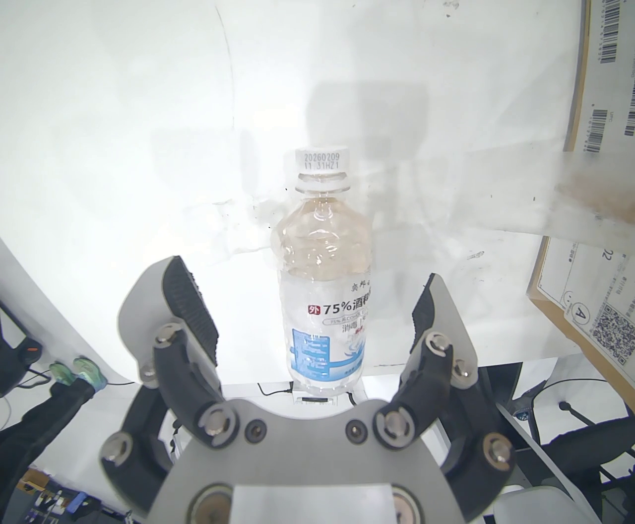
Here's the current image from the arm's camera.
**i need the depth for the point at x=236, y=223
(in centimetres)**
Approx. 18.8 centimetres.

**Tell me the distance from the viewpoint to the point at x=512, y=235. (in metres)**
Approx. 0.176 metres.

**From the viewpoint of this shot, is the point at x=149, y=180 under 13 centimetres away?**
No.

